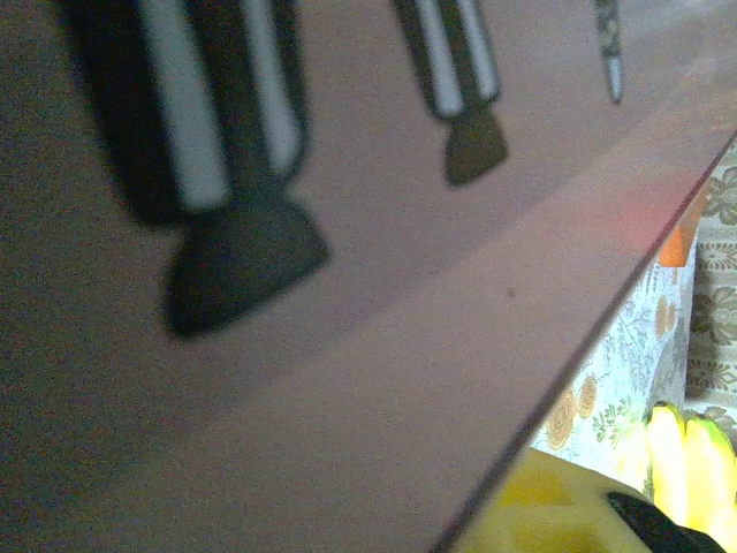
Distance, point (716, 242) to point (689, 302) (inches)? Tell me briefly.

Just about 4.1 inches.

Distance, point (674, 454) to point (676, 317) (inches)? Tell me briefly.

Just about 5.7 inches.

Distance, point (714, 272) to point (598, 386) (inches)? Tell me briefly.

Just about 14.2 inches.

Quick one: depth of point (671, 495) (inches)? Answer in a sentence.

I'd estimate 15.0 inches.

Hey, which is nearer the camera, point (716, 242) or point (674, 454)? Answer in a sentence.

Point (674, 454) is the nearer one.

